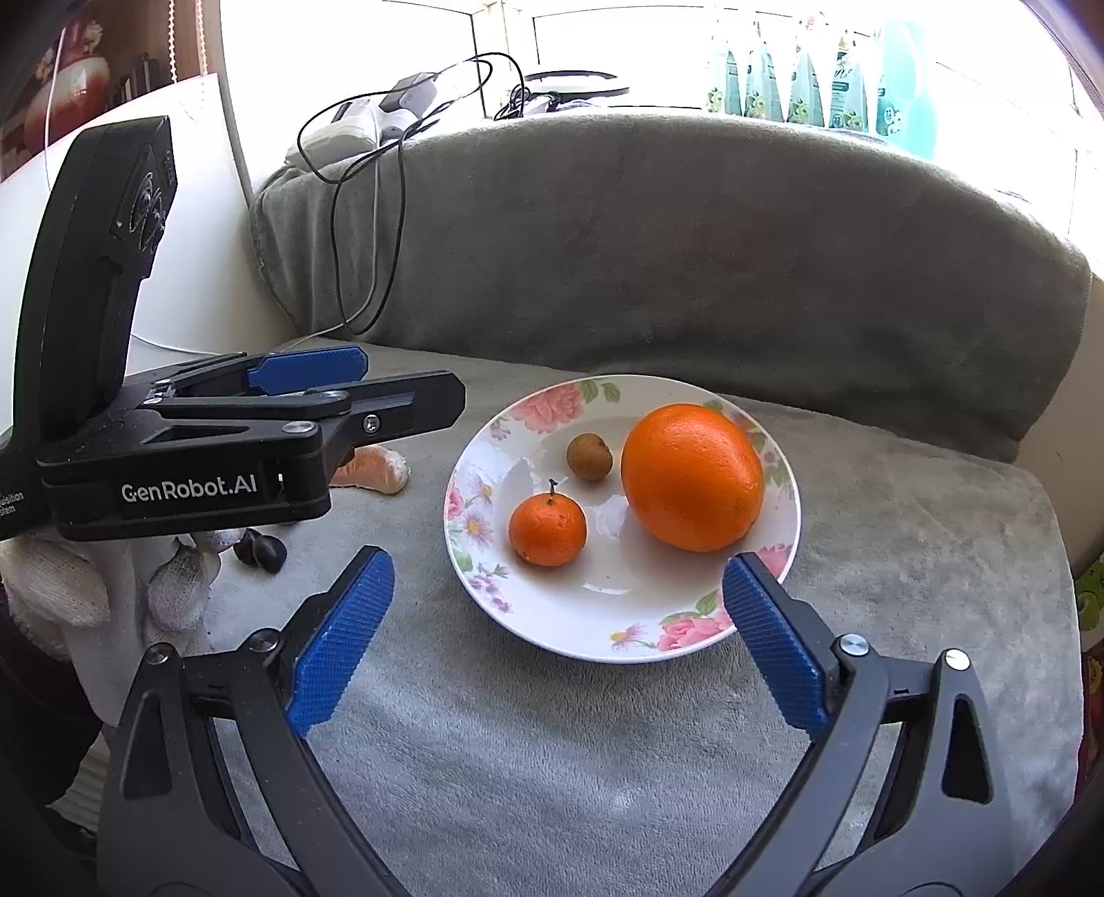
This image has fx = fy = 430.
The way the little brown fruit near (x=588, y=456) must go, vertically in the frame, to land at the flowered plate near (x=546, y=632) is down.
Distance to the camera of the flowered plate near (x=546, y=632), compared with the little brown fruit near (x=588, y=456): closer.
